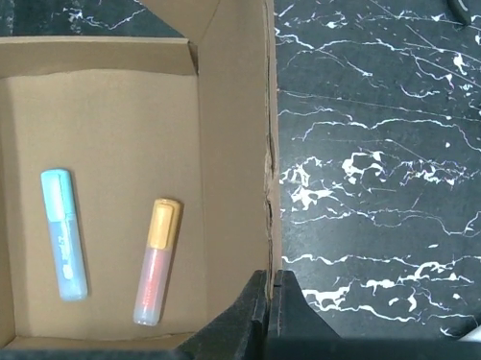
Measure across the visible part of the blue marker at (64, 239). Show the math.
Physical span ≈ 11.8 cm
Endpoints: (54, 168), (74, 299)
Span in pixels = √((74 − 54)² + (299 − 168)²) = 133 px
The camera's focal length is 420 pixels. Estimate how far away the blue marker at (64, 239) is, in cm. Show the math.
Depth = focal length × physical span ÷ span in pixels = 420 × 11.8 ÷ 133 = 37.3 cm
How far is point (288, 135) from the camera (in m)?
0.398
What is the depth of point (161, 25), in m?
0.376
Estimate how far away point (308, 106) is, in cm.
39.8
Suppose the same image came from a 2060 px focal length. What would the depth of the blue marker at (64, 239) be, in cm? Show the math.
Depth = focal length × physical span ÷ span in pixels = 2060 × 11.8 ÷ 133 = 182.8 cm
